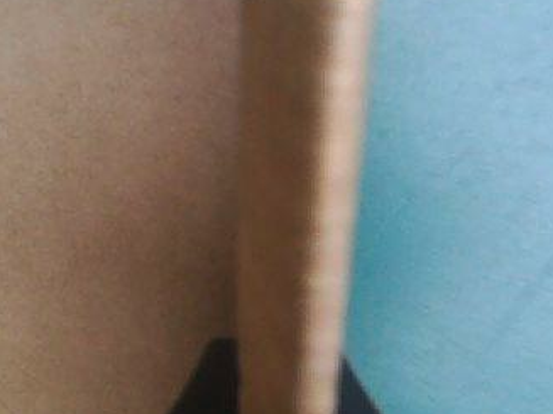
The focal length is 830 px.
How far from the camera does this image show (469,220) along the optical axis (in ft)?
0.706

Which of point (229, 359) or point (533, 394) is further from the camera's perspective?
point (533, 394)

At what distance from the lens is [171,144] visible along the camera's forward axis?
180 millimetres

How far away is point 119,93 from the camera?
0.581 ft

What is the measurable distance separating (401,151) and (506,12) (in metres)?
0.042

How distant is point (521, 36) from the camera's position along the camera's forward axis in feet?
0.672

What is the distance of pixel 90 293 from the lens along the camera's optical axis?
187mm

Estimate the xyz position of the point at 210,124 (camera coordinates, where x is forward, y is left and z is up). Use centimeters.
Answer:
(17.9, 1.4, 1.8)

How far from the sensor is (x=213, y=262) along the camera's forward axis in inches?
7.32

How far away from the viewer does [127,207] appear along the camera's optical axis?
0.183 metres

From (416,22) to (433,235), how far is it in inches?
2.14

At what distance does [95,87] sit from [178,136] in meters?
0.020

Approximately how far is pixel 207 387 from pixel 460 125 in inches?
5.07

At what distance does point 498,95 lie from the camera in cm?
20.8

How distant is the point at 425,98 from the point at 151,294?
8.3 cm

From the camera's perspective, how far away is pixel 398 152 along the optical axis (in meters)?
0.212

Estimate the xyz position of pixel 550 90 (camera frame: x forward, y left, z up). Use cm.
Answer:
(20.8, -6.8, 2.9)

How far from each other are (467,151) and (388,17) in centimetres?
3.9

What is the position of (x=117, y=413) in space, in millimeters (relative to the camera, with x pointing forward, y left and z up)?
(193, 36, -47)

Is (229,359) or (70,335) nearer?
(229,359)
